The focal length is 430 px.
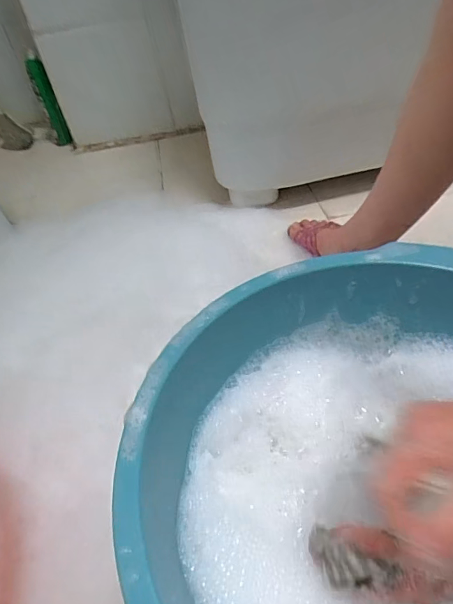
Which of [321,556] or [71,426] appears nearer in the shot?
[321,556]

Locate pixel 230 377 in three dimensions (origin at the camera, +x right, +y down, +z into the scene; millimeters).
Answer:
(4, 76, 442)

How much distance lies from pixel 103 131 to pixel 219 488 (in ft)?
3.04

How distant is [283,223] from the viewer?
781mm

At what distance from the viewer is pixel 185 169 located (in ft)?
3.57

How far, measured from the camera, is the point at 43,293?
680 mm

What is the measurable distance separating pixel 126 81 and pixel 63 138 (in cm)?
24.4

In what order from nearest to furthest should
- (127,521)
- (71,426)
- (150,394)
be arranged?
(127,521), (150,394), (71,426)

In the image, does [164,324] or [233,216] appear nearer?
[164,324]

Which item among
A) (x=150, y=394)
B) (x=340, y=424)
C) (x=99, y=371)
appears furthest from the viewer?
(x=99, y=371)

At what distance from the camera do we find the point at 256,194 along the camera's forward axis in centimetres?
79.8

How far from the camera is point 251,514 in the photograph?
361 millimetres

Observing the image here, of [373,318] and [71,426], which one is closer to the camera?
[373,318]

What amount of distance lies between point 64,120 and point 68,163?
9.9cm

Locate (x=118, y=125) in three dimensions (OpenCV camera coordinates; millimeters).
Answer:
(-257, -421, 1037)

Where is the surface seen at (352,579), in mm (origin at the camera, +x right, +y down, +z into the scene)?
(86, 188, 295)

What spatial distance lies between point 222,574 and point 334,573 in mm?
81

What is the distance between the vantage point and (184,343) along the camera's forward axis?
38.0cm

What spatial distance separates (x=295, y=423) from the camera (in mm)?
418

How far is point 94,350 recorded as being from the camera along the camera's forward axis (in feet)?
2.00

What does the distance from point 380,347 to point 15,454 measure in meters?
0.43

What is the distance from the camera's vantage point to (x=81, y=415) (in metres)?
0.55

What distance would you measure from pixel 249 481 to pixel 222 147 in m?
0.52
